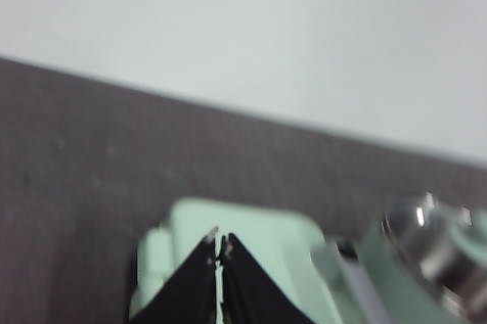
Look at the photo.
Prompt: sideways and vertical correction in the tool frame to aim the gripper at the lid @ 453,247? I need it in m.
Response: 0.224 to the right; 0.185 down

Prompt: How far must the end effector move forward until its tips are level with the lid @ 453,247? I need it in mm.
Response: 280

